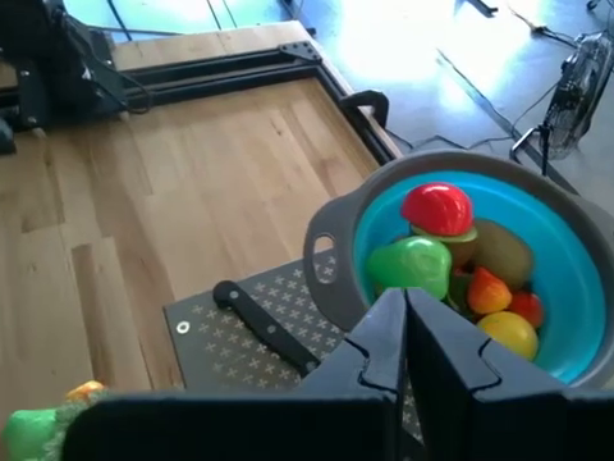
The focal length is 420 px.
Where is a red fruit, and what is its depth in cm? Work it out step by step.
Pixel: (436, 206)
Edge pixels: (402, 209), (472, 209)
Size in pixels = 472 - 402 = 70 px
True size ≈ 5.3 cm
Depth = focal length · true size / size in pixels = 420 · 5.3 / 70 = 31.8 cm
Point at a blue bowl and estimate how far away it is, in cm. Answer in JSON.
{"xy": [568, 286], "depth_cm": 31.6}
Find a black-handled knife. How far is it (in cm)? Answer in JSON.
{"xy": [232, 299], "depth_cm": 30.7}
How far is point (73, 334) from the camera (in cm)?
41.1
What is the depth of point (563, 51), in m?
2.781
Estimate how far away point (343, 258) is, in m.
0.259
